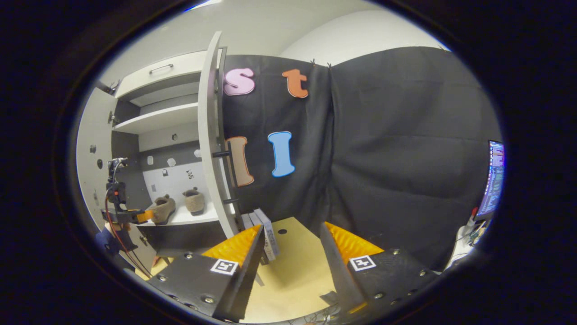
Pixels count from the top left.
### How do the surface at (x=376, y=118) and the wooden table near (x=293, y=271) compare, which is closer to the camera? Reply in plain English.
Checking the surface at (x=376, y=118) against the wooden table near (x=293, y=271), the one with less depth is the wooden table near (x=293, y=271).

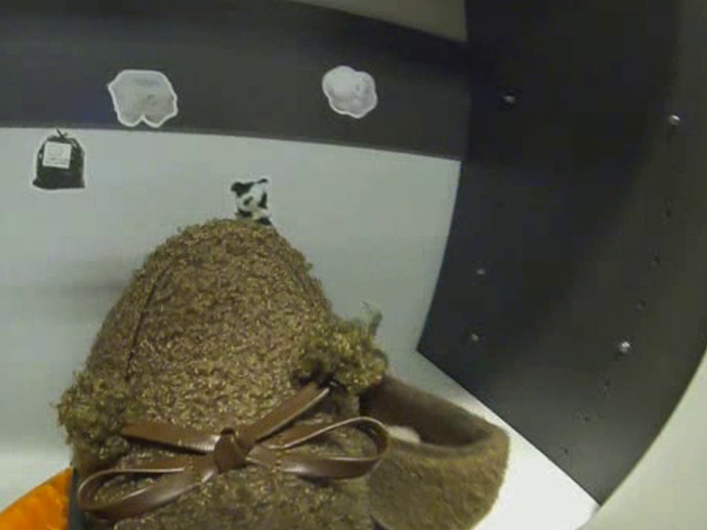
### How do the surface at (x=401, y=230) and the surface at (x=130, y=146) compare, which is closer to the camera? Reply in plain English.
Checking the surface at (x=401, y=230) against the surface at (x=130, y=146), the one with less depth is the surface at (x=130, y=146).

